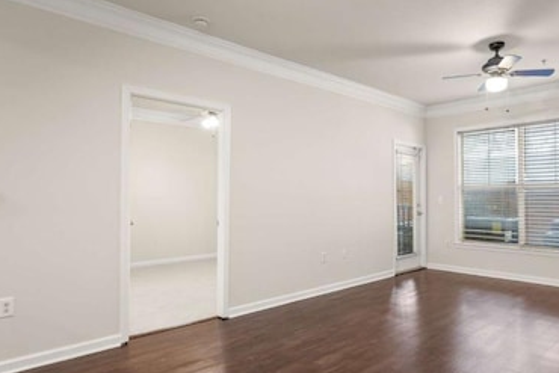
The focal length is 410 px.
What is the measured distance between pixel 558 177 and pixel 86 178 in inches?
221

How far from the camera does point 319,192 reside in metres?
5.15

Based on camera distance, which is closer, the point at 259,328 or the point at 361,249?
the point at 259,328

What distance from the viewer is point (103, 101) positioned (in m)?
3.59

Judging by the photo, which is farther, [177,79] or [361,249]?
[361,249]

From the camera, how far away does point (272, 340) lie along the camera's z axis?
359cm

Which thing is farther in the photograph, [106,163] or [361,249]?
[361,249]

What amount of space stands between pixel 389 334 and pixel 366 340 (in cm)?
26

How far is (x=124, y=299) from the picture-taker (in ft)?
12.0

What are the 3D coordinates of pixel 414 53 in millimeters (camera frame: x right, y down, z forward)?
(1482, -1442, 4306)

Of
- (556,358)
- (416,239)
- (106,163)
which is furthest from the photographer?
(416,239)

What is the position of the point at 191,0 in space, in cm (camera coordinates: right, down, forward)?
(-68, -148, 340)

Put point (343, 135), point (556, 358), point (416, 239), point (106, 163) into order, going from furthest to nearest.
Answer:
point (416, 239) → point (343, 135) → point (106, 163) → point (556, 358)

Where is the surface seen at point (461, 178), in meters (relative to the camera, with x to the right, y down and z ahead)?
(2.95, -0.12, 6.30)

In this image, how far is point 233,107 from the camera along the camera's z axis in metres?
4.38

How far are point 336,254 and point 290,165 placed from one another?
4.51ft

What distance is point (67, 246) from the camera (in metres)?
3.41

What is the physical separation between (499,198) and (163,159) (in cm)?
589

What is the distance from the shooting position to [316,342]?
11.5 feet

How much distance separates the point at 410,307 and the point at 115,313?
9.60 ft

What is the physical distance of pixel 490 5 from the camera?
3.13 meters

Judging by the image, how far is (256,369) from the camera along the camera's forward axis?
3.02 m

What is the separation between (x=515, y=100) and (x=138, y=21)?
16.3ft
